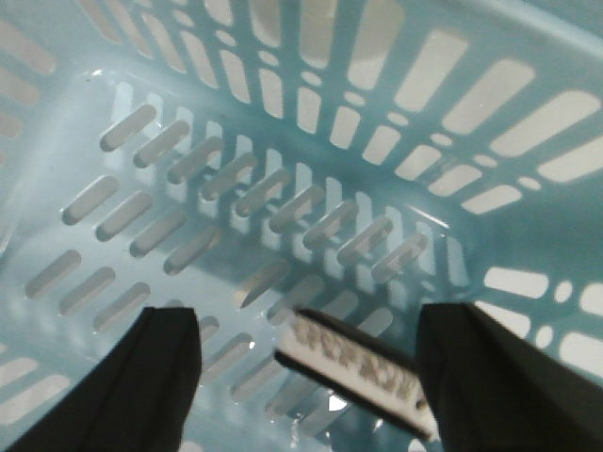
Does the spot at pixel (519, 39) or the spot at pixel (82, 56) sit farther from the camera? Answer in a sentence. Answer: Of the spot at pixel (519, 39) and the spot at pixel (82, 56), the one farther from the camera is the spot at pixel (82, 56).
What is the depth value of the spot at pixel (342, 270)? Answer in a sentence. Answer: The estimated depth of the spot at pixel (342, 270) from the camera is 10.5 in.
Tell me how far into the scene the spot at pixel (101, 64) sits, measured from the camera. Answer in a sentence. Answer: The camera is separated from the spot at pixel (101, 64) by 10.7 in.
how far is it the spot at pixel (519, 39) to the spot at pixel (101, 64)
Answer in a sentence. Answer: Taking depth into account, the spot at pixel (519, 39) and the spot at pixel (101, 64) are 9.3 in apart.
